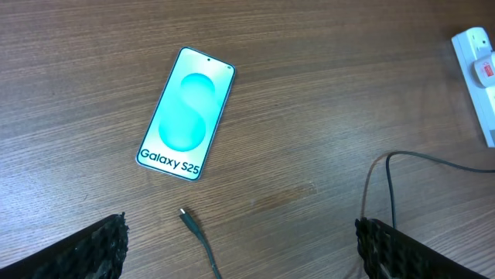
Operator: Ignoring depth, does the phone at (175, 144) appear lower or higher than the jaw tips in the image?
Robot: The phone at (175, 144) is higher in the image.
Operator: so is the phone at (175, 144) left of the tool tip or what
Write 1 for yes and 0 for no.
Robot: 1
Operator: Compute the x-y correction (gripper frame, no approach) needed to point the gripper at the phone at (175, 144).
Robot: It's 0.078 meters to the left and 0.052 meters down.
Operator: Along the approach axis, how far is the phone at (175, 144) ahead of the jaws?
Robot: Still 0.172 meters.
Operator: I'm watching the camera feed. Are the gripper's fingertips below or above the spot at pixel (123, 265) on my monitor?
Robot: In the photo, the gripper's fingertips are above the spot at pixel (123, 265).
